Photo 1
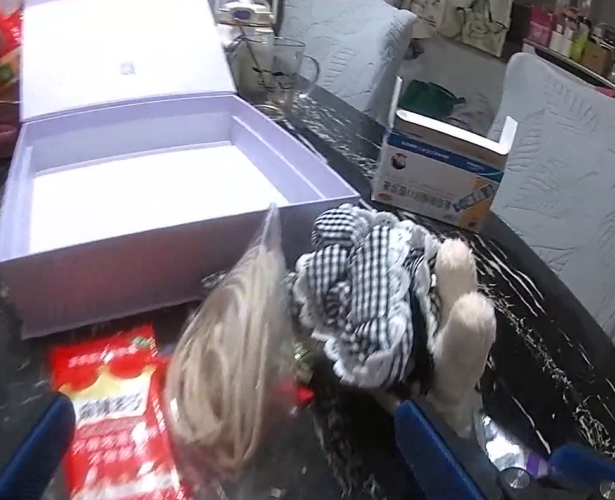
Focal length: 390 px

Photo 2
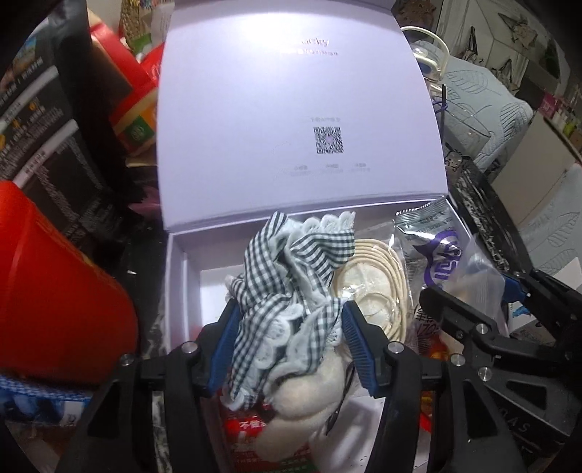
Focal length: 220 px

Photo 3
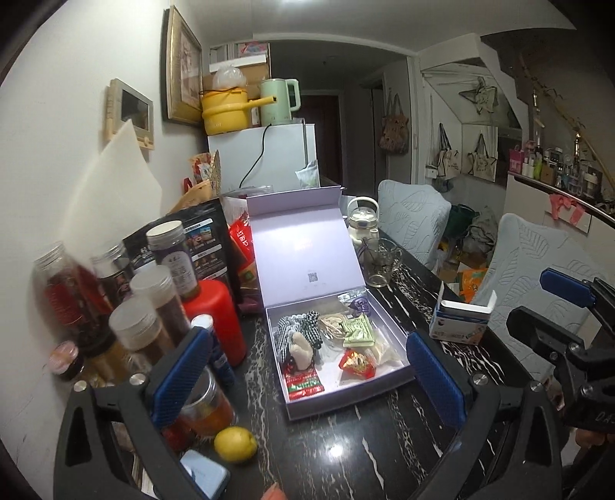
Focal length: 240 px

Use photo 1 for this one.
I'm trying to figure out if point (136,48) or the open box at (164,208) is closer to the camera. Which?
open box at (164,208)
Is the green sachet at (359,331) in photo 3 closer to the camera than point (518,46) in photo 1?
Yes.
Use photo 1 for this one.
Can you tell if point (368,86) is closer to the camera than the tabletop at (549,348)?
No.
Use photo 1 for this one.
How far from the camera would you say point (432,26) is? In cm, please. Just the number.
197.0
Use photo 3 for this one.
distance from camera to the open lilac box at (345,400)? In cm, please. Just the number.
31.0
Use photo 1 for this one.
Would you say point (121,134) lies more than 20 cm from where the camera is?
Yes.
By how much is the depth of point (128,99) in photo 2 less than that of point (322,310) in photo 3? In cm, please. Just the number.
39.9
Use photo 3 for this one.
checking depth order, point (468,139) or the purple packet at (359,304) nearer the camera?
purple packet at (359,304)
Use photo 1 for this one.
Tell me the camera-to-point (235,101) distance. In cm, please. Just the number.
38.7
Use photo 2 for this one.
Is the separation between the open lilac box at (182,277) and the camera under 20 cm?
Yes.
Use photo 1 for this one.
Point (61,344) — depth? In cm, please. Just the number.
18.2
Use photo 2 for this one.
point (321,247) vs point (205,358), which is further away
point (321,247)
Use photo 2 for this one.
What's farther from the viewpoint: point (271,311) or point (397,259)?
point (397,259)
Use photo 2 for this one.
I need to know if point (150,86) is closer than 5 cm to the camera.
No.
